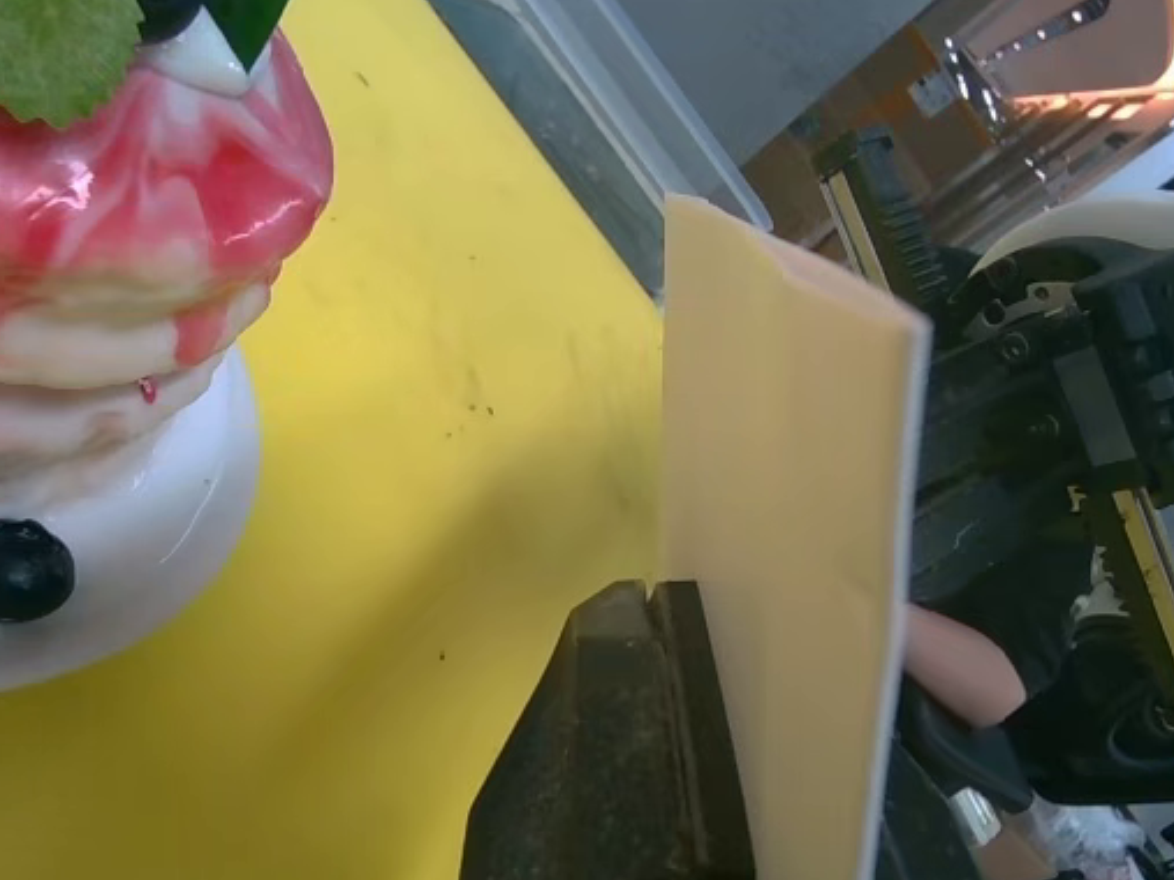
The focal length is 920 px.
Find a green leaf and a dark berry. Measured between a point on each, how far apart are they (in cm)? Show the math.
Green leaf: at (38, 47), depth: about 7.5 cm
Dark berry: at (19, 575), depth: about 10.6 cm
Gap across the image: about 5.0 cm
Depth gap = 10.6 - 7.5 = 3.1 cm
Straight-line distance = sqrt(gap across the image^2 + depth gap^2) = sqrt(5.0^2 + 3.1^2) = 5.9 cm
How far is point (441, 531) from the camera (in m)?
0.197
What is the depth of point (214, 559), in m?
0.135
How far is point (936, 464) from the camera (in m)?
0.143
